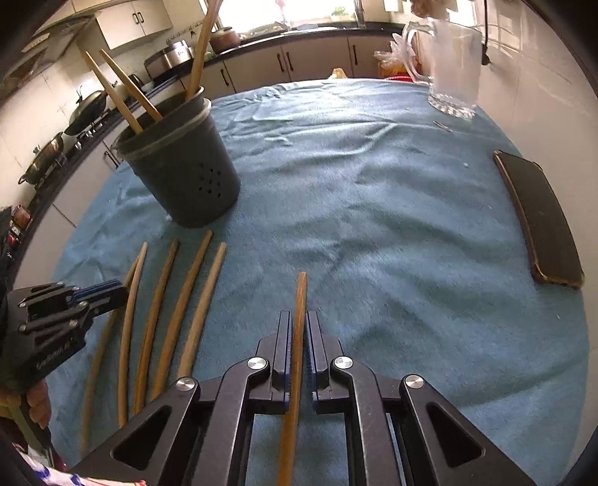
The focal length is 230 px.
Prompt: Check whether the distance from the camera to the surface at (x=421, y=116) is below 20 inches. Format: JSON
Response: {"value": true}

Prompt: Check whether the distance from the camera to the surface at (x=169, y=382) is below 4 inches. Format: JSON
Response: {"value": false}

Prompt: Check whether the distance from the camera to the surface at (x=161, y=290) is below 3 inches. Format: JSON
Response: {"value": false}

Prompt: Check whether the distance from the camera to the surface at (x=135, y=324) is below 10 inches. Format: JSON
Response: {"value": true}

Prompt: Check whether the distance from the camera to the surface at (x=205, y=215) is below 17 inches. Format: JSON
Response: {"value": true}

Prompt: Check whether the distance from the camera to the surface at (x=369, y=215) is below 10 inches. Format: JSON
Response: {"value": true}

